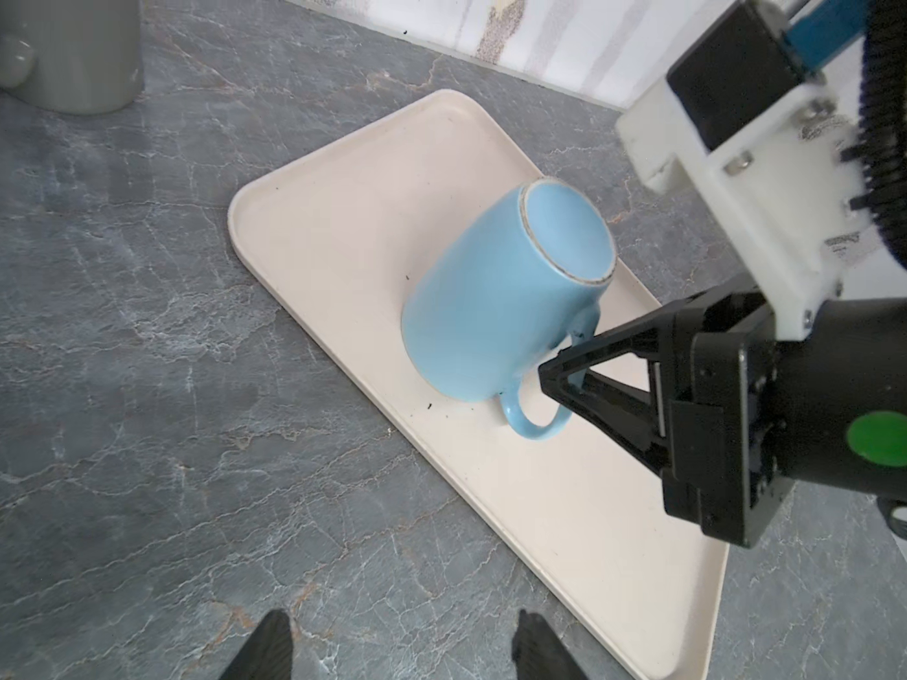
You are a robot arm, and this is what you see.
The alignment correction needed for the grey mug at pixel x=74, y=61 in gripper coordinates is 161 mm to the left and 124 mm up.
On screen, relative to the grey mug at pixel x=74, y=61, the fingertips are lower.
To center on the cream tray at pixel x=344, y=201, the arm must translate left.
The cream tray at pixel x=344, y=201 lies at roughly 286 mm from the camera.
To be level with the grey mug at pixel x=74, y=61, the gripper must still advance 195 mm.
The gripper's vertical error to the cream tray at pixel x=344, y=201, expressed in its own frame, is 59 mm up.
